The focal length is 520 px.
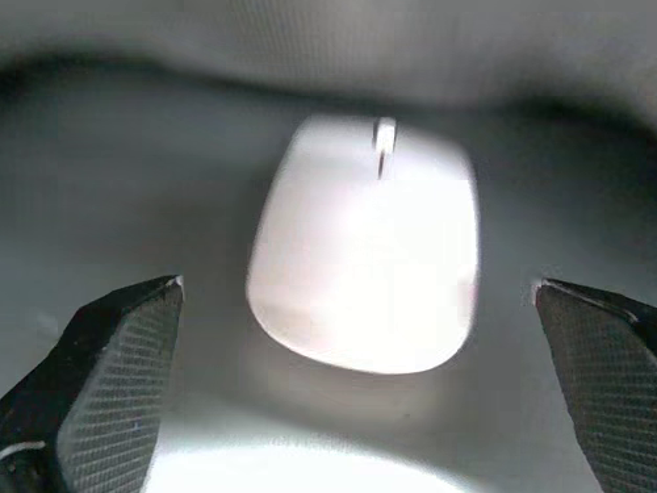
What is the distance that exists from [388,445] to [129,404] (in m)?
0.056

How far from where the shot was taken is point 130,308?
7.4 cm

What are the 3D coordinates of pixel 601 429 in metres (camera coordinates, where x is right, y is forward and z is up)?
(0.042, 0.080, -0.028)

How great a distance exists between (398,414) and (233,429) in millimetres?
35

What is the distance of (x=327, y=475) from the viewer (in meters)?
0.102

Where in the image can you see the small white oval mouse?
(365, 251)

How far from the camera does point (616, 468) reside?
0.077 meters

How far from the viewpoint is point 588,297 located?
86mm

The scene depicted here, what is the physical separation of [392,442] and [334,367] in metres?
0.021

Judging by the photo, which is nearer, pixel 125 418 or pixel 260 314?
pixel 125 418

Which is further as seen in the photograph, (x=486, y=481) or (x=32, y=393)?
(x=486, y=481)

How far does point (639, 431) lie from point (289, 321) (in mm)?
66

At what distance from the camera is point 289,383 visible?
11.3cm

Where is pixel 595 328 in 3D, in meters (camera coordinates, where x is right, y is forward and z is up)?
(0.042, 0.082, -0.013)

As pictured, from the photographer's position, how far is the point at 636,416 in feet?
0.237

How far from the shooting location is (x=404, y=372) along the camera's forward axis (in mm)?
112

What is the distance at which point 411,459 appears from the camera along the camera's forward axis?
4.11 inches
